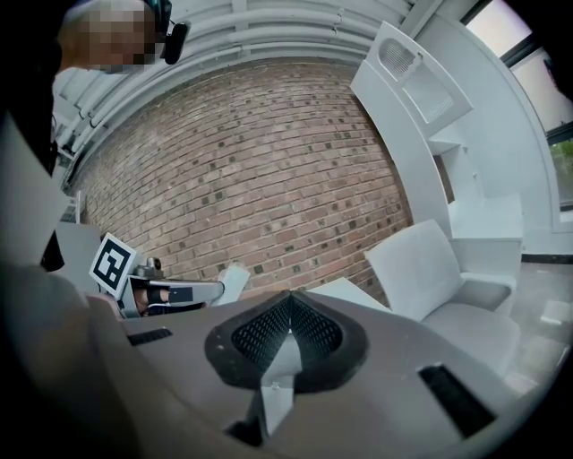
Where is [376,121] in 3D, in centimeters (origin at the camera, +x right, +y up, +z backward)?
(57.8, 69.0, -65.9)

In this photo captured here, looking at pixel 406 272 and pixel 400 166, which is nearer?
pixel 406 272

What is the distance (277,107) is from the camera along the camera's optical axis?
2.293 feet

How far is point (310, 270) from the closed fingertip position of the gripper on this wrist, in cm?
60.2

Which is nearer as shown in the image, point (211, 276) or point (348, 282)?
point (348, 282)

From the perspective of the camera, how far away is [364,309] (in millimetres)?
71

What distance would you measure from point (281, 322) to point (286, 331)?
0.053 ft

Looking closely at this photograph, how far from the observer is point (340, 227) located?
695mm

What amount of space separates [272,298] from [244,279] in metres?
0.123

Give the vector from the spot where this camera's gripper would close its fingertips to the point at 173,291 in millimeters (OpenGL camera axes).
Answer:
(-131, -25, -18)

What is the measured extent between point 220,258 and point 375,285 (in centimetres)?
89.4

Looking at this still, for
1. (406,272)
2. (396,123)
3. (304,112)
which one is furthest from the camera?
(304,112)

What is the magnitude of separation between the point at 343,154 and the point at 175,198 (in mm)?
1006

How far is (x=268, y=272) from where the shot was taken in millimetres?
654

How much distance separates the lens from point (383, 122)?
612 millimetres

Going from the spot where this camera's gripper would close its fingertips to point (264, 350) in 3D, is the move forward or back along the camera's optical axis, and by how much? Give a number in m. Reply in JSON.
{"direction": "back", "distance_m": 0.035}

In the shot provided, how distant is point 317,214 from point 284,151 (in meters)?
0.393

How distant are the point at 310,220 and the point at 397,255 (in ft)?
1.380

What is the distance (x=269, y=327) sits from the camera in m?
0.077

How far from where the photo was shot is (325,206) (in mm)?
692

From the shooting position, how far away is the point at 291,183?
68.2cm

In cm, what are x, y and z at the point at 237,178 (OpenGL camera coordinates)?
(-26.3, 25.0, -66.0)

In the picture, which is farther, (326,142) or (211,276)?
(326,142)

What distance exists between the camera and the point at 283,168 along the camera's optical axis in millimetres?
682

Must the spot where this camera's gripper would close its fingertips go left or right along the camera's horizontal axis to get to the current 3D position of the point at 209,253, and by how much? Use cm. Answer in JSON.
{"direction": "left", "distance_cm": 39.9}

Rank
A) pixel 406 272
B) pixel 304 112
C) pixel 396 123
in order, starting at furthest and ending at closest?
1. pixel 304 112
2. pixel 396 123
3. pixel 406 272

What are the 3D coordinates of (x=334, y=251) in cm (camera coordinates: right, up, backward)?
(24.3, -13.0, -68.6)
